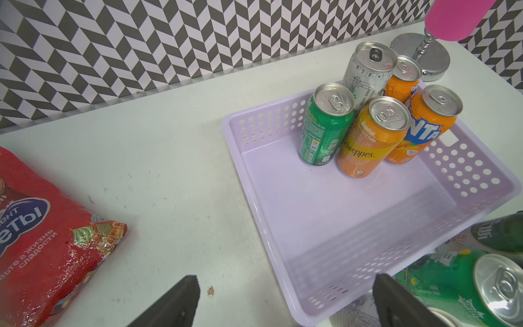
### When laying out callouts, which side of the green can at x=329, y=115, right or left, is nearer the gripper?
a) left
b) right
a

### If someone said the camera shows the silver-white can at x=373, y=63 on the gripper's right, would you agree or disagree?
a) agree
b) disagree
a

